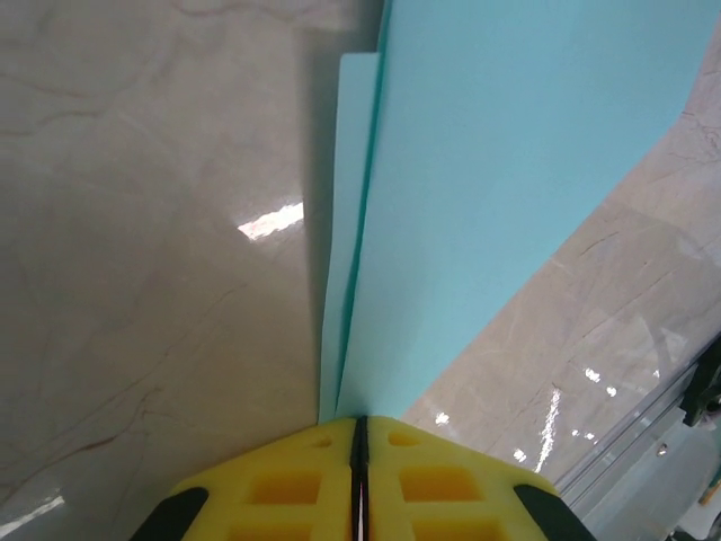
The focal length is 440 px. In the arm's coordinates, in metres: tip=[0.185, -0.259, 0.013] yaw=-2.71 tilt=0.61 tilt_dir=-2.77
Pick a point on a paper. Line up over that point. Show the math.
Paper: pixel (507, 203)
Spot straight below the gripper: (354, 435)
Error right in the image ≈ 0.038 m
Error up in the image ≈ 0.044 m
Image right, in the arm's axes = (cos(yaw), sin(yaw)) = (cos(-2.71), sin(-2.71)) = (-0.908, -0.418)
Image up, in the arm's axes = (-sin(yaw), cos(yaw)) = (0.418, -0.908)
Move = error right · image right + error up · image up = 0.038 · (-0.908, -0.418) + 0.044 · (0.418, -0.908) = (-0.016, -0.056) m
Target = tip + move = (0.185, -0.259) + (-0.016, -0.056) = (0.169, -0.315) m
Distance to move = √((-0.016)² + (-0.056)²) = 0.058 m
Already lined up (within 0.02 m)? 0.058 ≥ 0.02, so no
